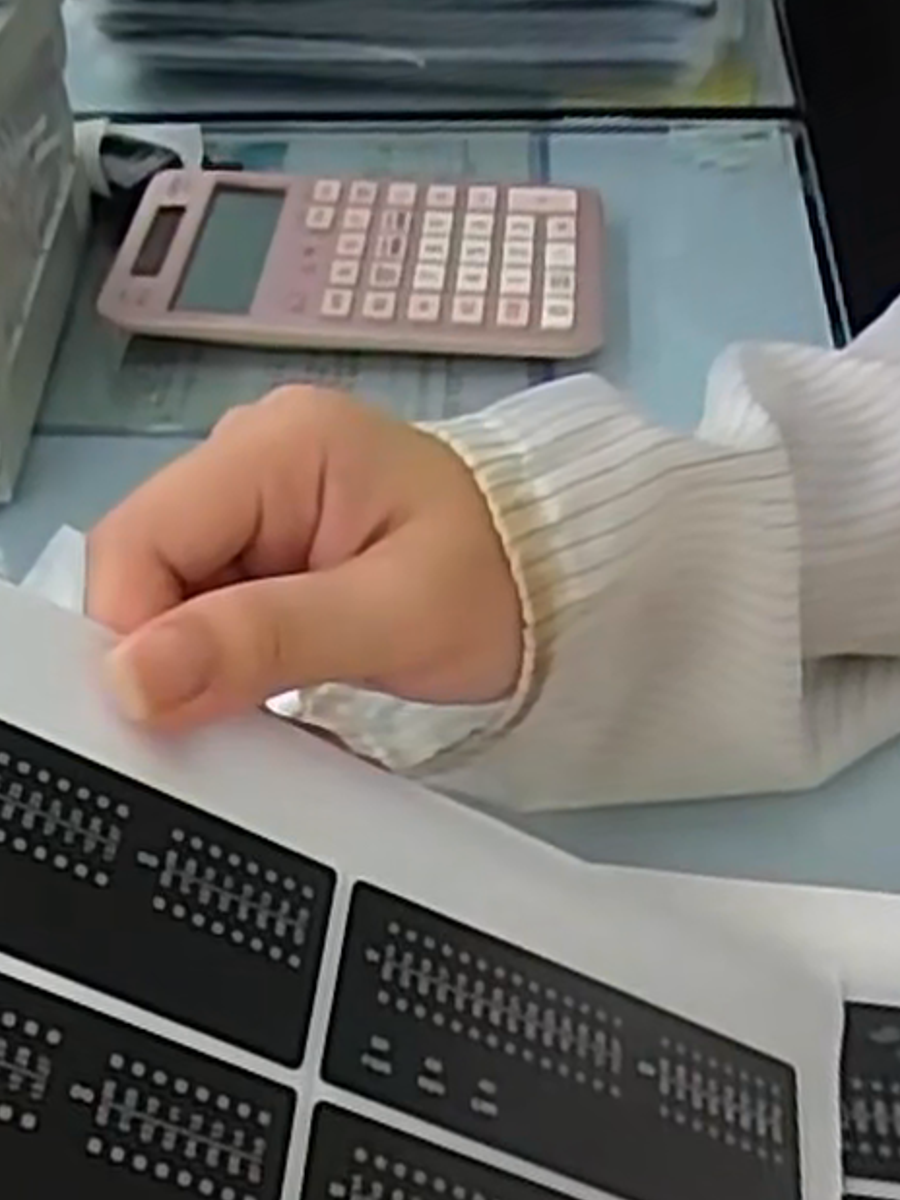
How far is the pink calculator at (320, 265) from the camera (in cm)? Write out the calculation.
Endpoints: (114, 256), (603, 278)
True size ≈ 18.5 cm
Size in pixels = √((603 - 114)² + (278 - 256)²) = 489 px
Focal length ≈ 1450 px
Distance = focal length × true size / size in pixels = 1450 × 18.5 / 489 = 54.9 cm
